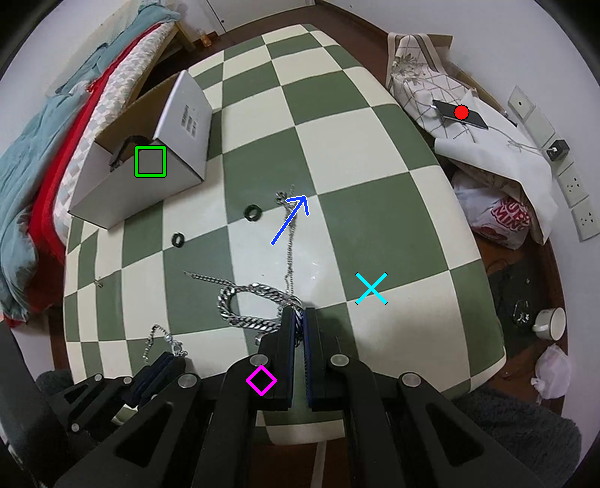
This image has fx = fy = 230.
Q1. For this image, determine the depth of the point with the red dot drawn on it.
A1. 16.0 inches.

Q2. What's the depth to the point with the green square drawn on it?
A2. 6.2 inches.

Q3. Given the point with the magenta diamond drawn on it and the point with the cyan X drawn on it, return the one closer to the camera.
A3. The point with the magenta diamond drawn on it.

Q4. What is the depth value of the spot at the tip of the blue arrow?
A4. 6.9 inches.

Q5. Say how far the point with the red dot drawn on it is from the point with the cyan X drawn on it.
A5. 23.8 inches.

